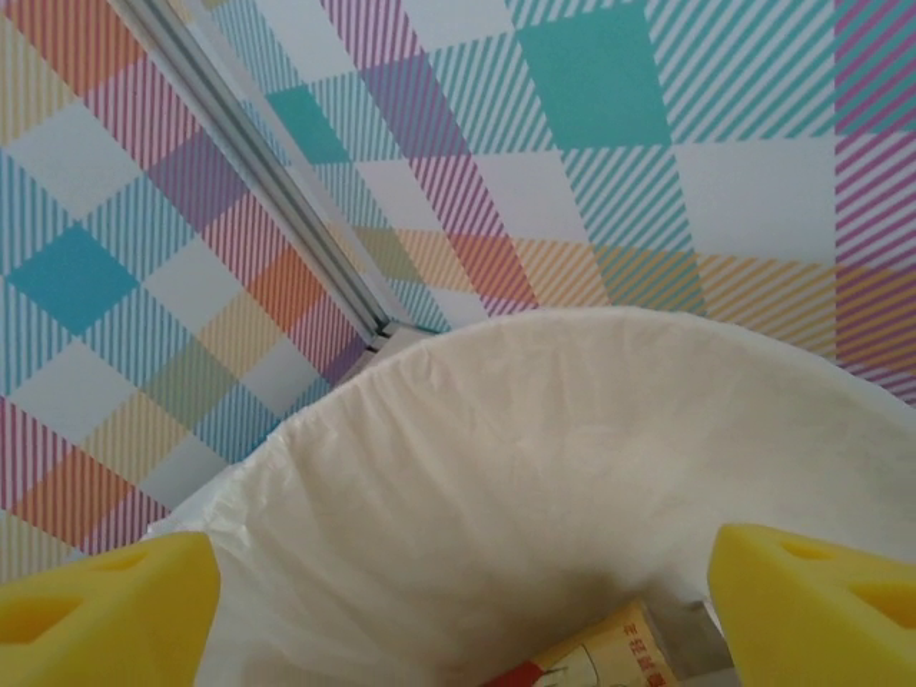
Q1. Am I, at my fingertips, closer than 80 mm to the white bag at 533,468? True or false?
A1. false

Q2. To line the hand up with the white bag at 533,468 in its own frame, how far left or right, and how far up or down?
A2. 39 mm to the right, 108 mm down

